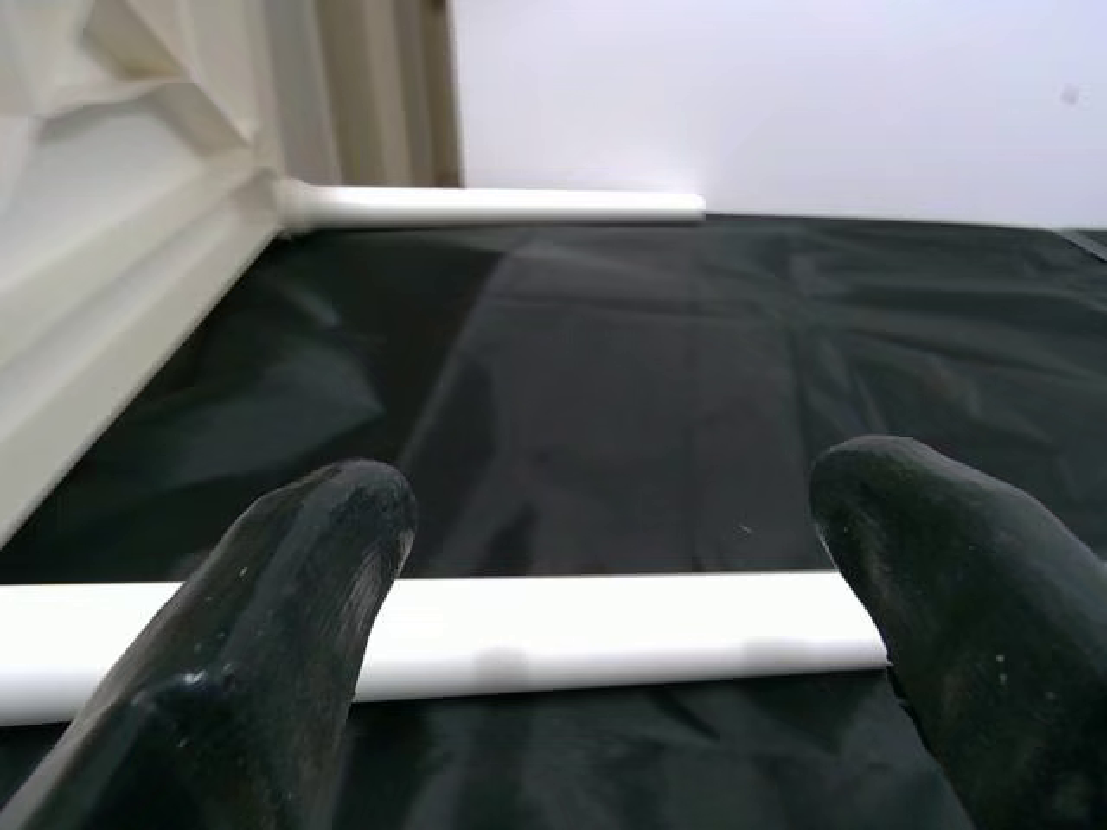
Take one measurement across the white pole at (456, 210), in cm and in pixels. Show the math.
Actual span ~ 35.7 cm
Edge pixels: (278, 204), (702, 220)
Span in pixels = sqrt((702 - 278)**2 + (220 - 204)**2) = 424 px
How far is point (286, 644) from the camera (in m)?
0.066
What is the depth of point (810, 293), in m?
0.507
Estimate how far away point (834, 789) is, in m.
0.197
